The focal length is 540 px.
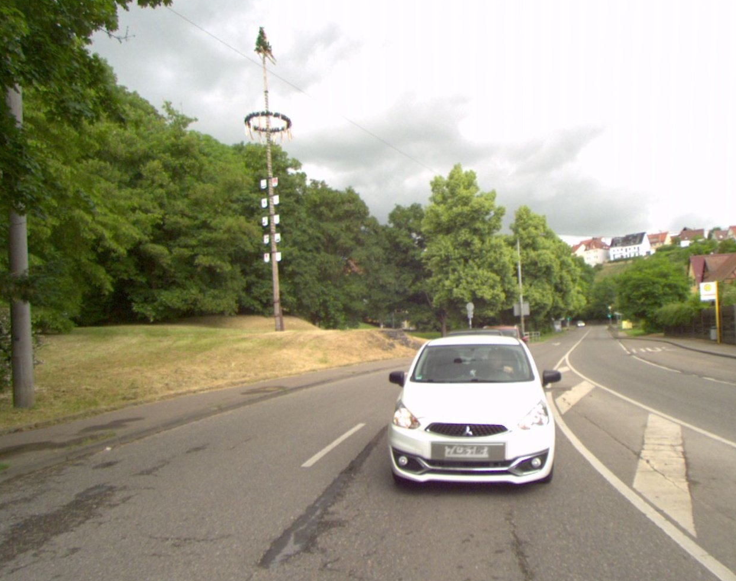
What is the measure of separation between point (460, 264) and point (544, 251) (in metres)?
16.5

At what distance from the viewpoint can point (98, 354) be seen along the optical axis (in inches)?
795

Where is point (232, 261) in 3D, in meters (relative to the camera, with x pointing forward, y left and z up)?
(48.52, 11.45, 2.38)

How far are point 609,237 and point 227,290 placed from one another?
91.6 ft

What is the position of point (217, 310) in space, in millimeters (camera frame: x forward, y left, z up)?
(39374, 10458, -1535)

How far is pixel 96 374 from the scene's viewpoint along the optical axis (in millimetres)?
16075

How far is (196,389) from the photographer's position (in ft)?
47.9

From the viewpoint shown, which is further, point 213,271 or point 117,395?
point 213,271

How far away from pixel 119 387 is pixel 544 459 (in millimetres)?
12237

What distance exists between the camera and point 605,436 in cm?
766

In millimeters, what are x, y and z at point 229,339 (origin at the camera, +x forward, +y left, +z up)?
(27969, 6867, -2566)

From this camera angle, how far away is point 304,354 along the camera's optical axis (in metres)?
24.4

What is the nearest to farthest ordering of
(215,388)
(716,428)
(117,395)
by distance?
(716,428) < (117,395) < (215,388)

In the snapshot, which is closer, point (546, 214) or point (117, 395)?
point (117, 395)

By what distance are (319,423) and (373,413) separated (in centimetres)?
135

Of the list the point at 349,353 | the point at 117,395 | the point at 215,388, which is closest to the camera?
the point at 117,395

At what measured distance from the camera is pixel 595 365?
66.8ft

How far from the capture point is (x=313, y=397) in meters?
14.1

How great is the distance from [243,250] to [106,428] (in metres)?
36.7

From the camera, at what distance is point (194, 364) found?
19.1 metres

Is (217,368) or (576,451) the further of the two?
(217,368)

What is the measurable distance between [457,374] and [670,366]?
1599 cm

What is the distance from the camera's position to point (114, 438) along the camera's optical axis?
8926 millimetres
